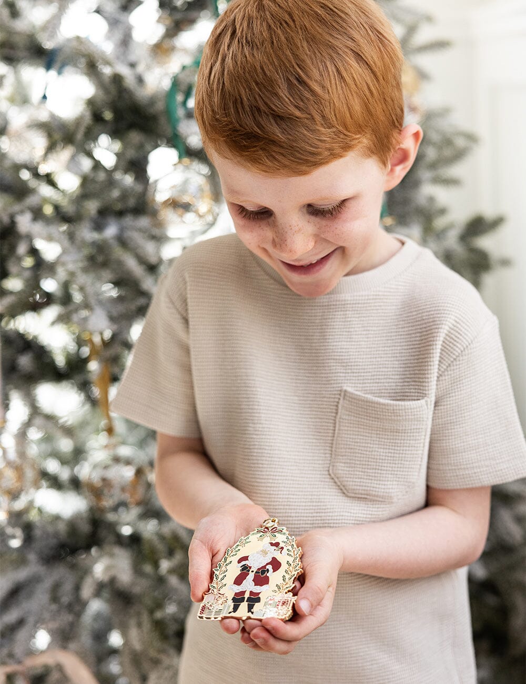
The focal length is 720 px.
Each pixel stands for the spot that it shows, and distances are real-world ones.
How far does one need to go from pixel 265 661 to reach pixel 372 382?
13.2 inches

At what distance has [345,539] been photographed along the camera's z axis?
0.74 metres

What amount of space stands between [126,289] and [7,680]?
875 mm

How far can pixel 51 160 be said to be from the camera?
142 centimetres

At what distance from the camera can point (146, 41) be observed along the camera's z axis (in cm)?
145

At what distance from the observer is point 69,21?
1.52m

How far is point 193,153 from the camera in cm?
146

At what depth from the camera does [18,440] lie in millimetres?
1422

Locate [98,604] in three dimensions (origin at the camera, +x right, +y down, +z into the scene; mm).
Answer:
(-395, 628, 1728)

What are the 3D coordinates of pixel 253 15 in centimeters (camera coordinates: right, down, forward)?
(-1, -30, 66)

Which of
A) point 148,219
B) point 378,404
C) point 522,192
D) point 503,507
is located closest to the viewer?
point 378,404

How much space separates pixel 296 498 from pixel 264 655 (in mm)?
178

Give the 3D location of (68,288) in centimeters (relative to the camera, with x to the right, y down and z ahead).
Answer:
(-39, -11, 144)

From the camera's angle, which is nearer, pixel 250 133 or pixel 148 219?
pixel 250 133

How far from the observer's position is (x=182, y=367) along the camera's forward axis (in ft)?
2.96

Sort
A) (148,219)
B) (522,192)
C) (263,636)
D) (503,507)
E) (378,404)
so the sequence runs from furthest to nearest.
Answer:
1. (522,192)
2. (503,507)
3. (148,219)
4. (378,404)
5. (263,636)

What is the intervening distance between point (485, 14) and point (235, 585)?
6.43 ft

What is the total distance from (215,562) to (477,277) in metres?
1.29

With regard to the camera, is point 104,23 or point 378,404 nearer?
point 378,404

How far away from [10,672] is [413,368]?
46.1 inches

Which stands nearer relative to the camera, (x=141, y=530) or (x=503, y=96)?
(x=141, y=530)

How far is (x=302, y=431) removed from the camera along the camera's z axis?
0.84 meters

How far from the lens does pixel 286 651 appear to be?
0.62m
